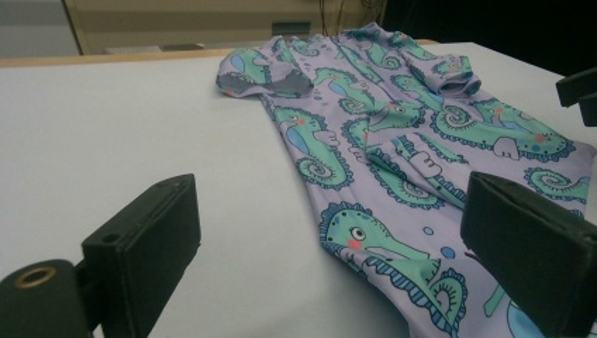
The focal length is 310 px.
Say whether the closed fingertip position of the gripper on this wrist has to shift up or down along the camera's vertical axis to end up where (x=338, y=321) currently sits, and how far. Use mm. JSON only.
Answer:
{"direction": "down", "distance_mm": 62}

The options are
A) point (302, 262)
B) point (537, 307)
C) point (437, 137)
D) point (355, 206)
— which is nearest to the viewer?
point (537, 307)

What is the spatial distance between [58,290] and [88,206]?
0.151m

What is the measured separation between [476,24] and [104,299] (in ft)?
4.703

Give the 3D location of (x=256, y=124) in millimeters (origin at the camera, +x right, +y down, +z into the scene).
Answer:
(-37, -40, 272)

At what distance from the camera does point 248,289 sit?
0.481ft

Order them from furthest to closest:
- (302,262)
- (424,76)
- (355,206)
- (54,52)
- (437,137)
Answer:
(54,52) → (424,76) → (437,137) → (355,206) → (302,262)

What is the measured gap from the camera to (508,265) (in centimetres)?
7.6

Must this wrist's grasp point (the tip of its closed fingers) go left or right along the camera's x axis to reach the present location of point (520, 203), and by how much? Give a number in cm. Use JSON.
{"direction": "right", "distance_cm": 4.4}

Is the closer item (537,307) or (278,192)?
(537,307)

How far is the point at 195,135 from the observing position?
0.249 m

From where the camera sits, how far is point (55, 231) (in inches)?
6.42

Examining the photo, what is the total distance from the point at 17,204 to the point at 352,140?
232 millimetres

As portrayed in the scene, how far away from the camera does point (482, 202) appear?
85mm

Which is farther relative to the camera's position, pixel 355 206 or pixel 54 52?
pixel 54 52

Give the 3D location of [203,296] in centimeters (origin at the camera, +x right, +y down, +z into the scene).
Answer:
(-4.4, 5.9, 14.2)

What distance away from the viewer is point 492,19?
1.108 metres

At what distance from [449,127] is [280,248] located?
0.196 meters

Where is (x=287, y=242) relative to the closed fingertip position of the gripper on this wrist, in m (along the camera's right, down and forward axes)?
(-0.016, 0.034, 0.058)

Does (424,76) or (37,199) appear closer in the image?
(37,199)

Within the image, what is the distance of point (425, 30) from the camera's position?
52.00 inches

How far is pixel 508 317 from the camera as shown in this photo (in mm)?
146

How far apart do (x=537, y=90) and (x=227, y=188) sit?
0.446 m

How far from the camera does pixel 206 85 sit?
1.079 ft

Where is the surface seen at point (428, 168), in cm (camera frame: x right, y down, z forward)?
(9.4, -0.1, 22.2)

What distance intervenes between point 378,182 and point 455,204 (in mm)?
53

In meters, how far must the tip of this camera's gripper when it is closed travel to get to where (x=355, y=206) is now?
0.090
